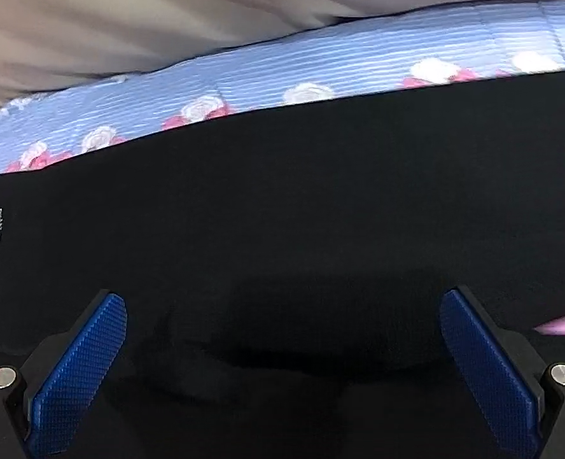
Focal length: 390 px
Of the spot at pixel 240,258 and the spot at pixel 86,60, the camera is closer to the spot at pixel 240,258.
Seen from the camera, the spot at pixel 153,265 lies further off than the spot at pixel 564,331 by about 7 cm.
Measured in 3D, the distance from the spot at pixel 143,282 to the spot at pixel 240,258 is 6 cm.
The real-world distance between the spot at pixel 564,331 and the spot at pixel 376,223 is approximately 11 cm.
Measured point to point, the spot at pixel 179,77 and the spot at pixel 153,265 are 21 cm apart.
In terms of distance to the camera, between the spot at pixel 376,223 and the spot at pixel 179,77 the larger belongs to the spot at pixel 179,77.
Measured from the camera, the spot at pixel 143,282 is 21 cm away.
